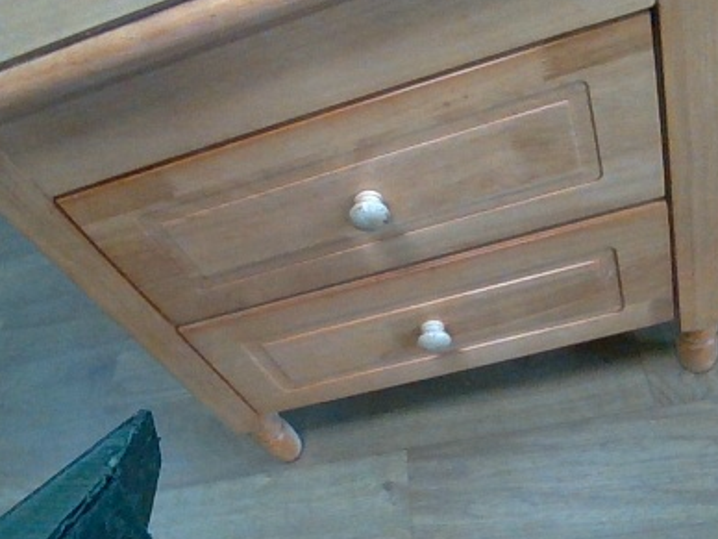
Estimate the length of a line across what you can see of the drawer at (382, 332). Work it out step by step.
Real size ≈ 36.5 cm
Edge pixels: (223, 373), (669, 259)
Size in the image = √((669 − 223)² + (373 − 259)²) = 460 px
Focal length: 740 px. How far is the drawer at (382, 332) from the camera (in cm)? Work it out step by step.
Distance = focal length × real size / size in the image = 740 × 36.5 / 460 = 58.7 cm
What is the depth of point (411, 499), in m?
0.692
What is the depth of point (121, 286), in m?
0.523
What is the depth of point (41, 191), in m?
0.454
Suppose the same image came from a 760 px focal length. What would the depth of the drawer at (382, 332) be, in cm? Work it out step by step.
Distance = focal length × real size / size in the image = 760 × 36.5 / 460 = 60.3 cm
